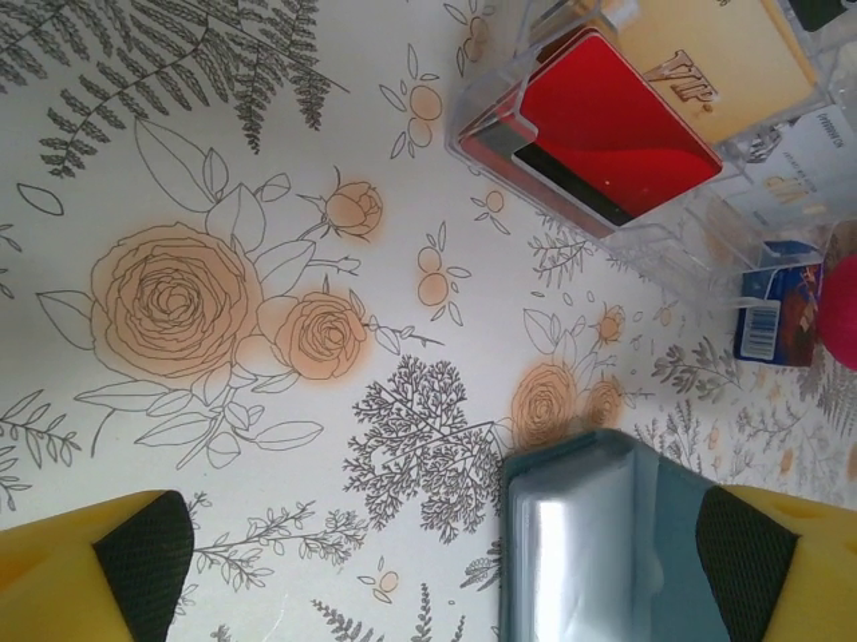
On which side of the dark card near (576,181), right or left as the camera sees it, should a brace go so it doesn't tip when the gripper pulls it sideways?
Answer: left
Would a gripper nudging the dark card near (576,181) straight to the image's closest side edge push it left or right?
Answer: right
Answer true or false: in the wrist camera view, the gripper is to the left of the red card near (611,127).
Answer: true
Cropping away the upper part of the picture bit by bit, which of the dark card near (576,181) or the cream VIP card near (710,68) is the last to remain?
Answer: the dark card
